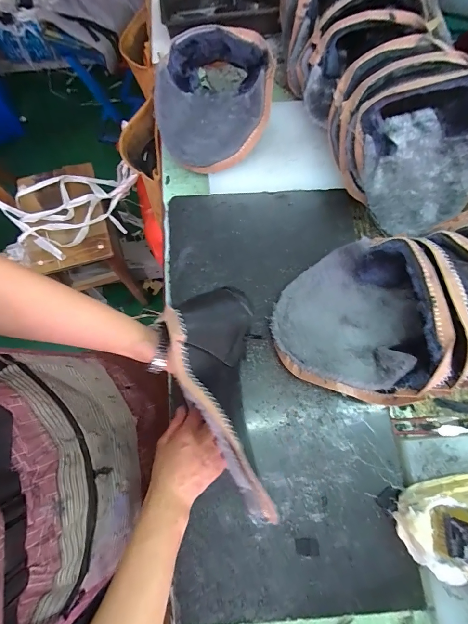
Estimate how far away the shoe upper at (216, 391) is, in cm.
32.3
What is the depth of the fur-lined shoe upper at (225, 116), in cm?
55.5
